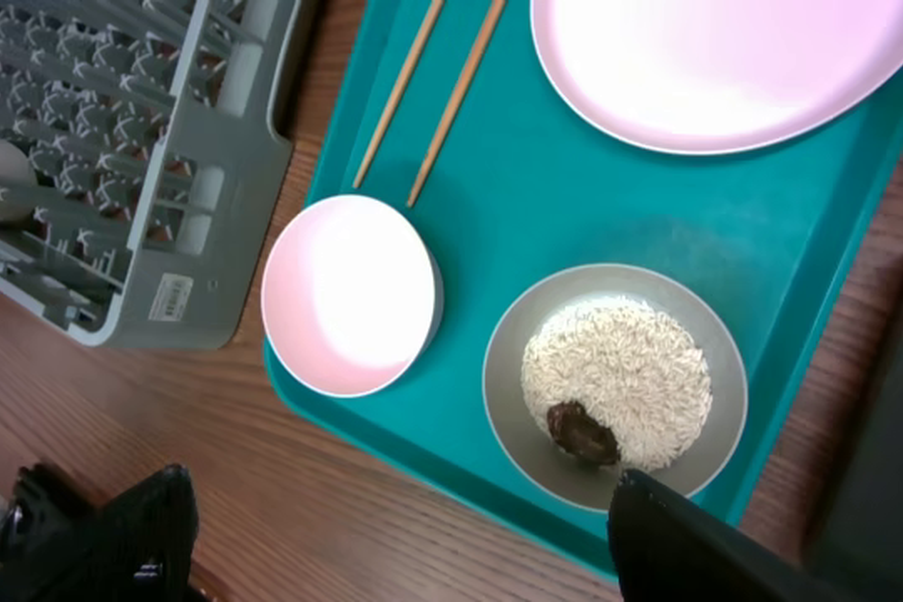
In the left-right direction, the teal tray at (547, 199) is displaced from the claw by 3.4 inches to the right.
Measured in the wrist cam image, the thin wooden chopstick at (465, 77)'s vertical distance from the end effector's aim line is 2.2 inches up.
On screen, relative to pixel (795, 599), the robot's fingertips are higher.
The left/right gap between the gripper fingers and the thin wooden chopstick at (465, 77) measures 1.5 inches to the right.
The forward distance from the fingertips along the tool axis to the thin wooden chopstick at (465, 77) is 11.6 inches.
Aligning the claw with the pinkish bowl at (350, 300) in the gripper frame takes 1.4 inches to the left and 3.2 inches down.
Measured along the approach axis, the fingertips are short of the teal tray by 9.6 inches.
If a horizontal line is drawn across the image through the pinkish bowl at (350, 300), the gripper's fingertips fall below it.
